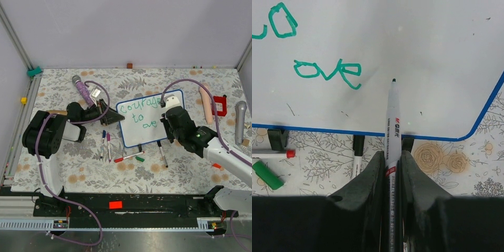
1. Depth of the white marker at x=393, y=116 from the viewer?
0.149 m
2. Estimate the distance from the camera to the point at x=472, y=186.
0.303 m
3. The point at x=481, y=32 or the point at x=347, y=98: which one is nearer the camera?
the point at x=481, y=32
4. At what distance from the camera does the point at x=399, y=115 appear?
0.150 m
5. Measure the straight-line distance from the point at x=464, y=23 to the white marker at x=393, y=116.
0.101 m
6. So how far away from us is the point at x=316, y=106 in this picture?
0.248 m
